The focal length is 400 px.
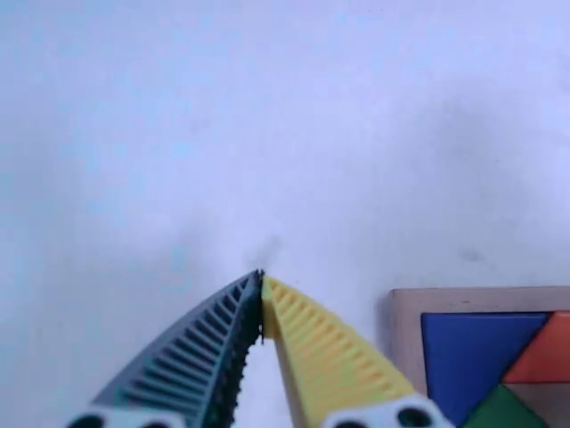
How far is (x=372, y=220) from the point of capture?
17.5cm

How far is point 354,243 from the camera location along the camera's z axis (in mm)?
172

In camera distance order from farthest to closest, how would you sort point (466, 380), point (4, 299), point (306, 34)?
point (306, 34) → point (4, 299) → point (466, 380)

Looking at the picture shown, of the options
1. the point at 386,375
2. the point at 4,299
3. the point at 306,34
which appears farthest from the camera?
the point at 306,34

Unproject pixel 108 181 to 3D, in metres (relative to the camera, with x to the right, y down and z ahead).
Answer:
(-0.081, -0.016, 0.184)

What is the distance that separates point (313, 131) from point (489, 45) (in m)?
0.10

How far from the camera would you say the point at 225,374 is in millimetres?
89

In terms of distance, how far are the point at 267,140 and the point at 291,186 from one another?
1.02 inches

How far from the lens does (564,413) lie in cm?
14.3

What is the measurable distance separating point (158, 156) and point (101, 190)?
2.9 centimetres

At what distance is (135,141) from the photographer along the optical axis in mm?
190

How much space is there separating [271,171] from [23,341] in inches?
4.90

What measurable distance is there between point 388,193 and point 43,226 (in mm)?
154

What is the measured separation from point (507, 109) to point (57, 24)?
0.762 feet

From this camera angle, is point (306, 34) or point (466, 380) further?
point (306, 34)

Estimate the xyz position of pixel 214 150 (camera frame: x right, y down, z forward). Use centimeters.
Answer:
(-3.3, -3.1, 18.8)

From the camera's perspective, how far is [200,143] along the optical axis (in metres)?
0.19

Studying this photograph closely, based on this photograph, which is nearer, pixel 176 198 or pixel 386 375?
pixel 386 375

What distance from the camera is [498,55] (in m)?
0.20

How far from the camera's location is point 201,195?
181 mm

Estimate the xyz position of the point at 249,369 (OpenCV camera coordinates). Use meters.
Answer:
(-0.014, 0.060, 0.158)

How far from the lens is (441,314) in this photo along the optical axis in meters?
0.15

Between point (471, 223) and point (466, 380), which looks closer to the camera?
point (466, 380)
